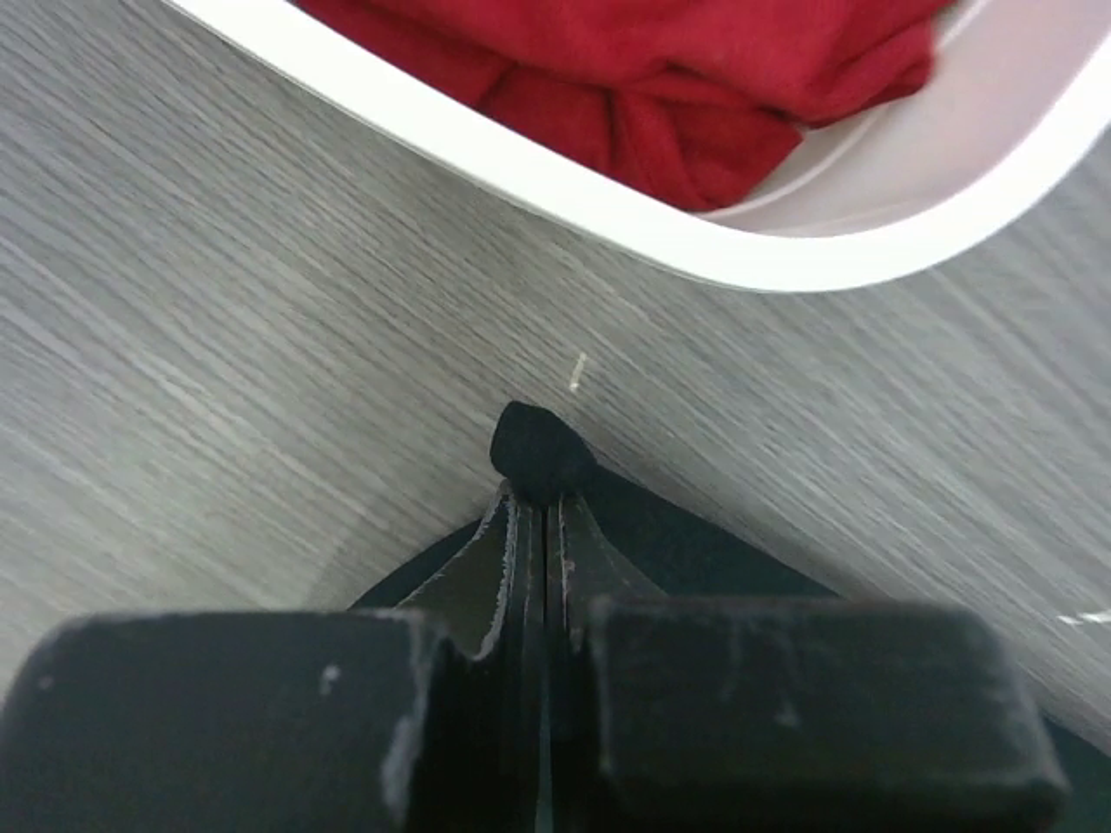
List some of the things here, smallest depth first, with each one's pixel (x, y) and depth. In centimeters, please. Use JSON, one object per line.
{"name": "white plastic basket", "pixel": [1019, 92], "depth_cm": 11.8}
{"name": "red cloth", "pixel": [690, 104], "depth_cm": 16.0}

